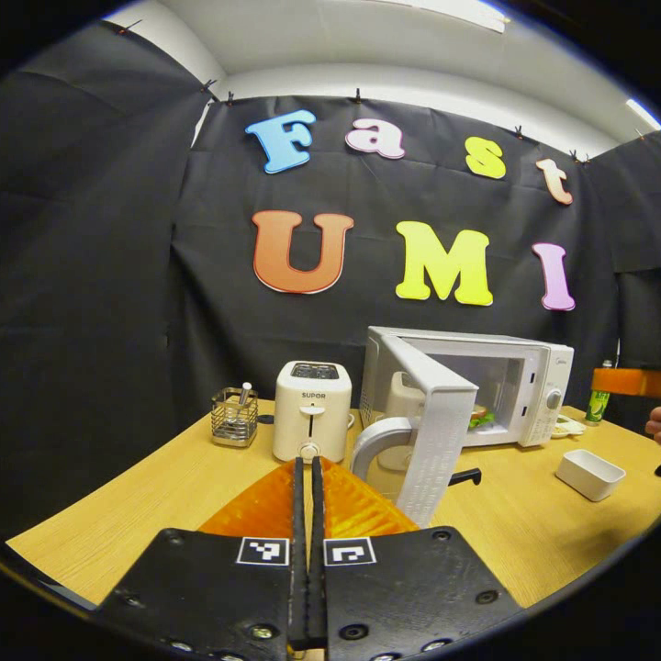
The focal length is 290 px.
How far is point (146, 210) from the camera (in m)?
0.65
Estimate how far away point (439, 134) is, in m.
0.79
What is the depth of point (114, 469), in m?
0.59
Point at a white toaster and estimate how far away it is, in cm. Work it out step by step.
Location: (314, 386)
Endpoints: (274, 409), (349, 414)
Span in the image = sqrt((349 - 274)^2 + (414 - 409)^2) = 75 px
Physical span ≈ 10.4 cm
Distance from the camera = focal length * physical span / span in the image = 290 * 10.4 / 75 = 40.2 cm
